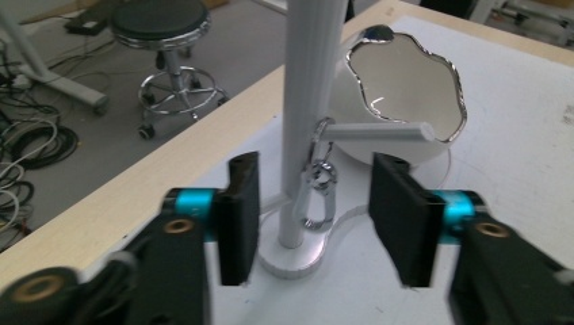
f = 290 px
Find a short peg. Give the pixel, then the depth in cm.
(375, 132), 9.6 cm
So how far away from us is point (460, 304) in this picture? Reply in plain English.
6.8 cm or so.
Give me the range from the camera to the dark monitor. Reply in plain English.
I can't see the dark monitor here.
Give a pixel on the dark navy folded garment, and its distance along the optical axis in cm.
I can't answer that: there isn't a dark navy folded garment in the photo.
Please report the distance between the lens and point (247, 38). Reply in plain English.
Approximately 175.9 cm.
